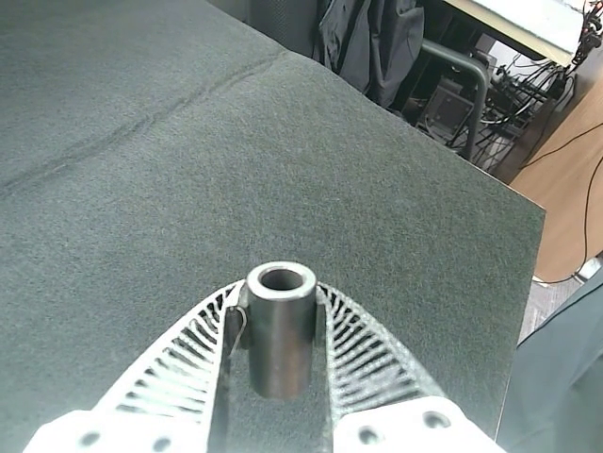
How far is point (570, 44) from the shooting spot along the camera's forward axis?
3.545ft

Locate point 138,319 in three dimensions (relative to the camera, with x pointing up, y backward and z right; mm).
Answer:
(-53, -232, -86)

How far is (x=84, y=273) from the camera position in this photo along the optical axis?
0.240m

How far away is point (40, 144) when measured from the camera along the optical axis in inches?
11.41

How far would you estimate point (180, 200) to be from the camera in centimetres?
29.2

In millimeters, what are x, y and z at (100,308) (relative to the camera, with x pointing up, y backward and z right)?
(-47, -230, -105)

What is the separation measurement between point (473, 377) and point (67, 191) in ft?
0.917

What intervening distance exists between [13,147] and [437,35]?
111.4 cm

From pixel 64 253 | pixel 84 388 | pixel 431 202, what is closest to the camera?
pixel 84 388

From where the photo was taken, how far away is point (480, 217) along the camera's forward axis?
368 millimetres

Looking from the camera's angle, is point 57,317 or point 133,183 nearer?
point 57,317

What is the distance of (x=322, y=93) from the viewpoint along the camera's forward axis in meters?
0.426

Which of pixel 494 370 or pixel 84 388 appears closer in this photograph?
pixel 84 388

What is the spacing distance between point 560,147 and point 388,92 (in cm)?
63.4

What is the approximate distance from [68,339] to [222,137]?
189 millimetres

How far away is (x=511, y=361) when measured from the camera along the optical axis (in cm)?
28.1

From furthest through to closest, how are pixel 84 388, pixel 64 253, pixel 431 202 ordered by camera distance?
pixel 431 202 > pixel 64 253 > pixel 84 388

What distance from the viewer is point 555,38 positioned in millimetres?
1081

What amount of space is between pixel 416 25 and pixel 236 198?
2.832 feet

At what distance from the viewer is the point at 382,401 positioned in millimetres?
85

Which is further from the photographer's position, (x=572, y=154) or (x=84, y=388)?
(x=572, y=154)

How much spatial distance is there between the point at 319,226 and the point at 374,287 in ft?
0.193

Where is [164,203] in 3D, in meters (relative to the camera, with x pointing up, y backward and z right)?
(0.011, -0.287, -0.089)
